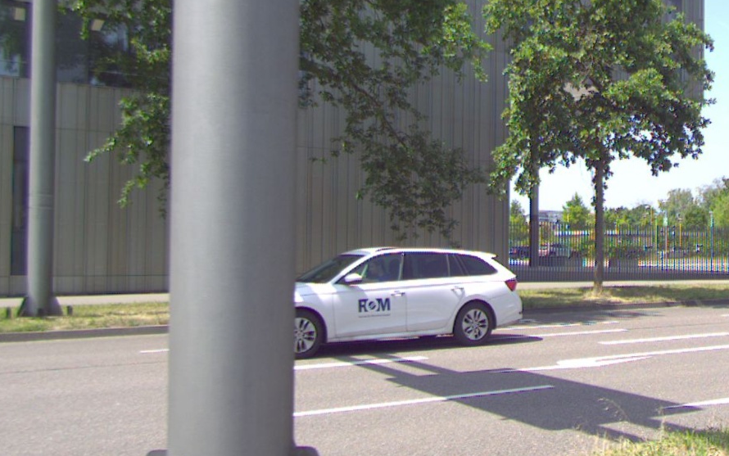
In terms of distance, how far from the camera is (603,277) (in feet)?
84.8

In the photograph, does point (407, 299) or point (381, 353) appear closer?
point (381, 353)

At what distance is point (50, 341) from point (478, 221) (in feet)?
55.6

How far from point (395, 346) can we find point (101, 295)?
11174 mm

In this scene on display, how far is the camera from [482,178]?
23.0 metres

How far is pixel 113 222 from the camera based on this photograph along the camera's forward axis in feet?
76.8

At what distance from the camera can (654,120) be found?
22.9 meters

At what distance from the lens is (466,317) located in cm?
1199

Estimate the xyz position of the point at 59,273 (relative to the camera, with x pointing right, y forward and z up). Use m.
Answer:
(-7.69, 22.90, -1.14)

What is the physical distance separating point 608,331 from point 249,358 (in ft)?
18.4

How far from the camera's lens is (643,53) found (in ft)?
64.4

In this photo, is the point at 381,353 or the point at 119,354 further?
the point at 119,354

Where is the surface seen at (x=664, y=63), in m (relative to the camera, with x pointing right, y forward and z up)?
(7.49, 19.20, 3.98)

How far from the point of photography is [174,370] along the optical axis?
9.82 m

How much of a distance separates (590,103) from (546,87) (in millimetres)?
1729

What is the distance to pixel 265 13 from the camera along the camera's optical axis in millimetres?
2748

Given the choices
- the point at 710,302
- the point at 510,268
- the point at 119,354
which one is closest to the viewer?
the point at 119,354

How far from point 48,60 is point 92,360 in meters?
7.68

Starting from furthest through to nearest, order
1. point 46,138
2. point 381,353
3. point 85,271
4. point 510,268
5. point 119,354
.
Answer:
1. point 85,271
2. point 46,138
3. point 510,268
4. point 119,354
5. point 381,353

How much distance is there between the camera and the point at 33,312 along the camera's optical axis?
52.8 feet

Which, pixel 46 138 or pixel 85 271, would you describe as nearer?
pixel 46 138

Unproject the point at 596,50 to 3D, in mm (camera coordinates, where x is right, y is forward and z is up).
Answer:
(6060, 20295, 4459)

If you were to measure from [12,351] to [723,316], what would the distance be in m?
11.9
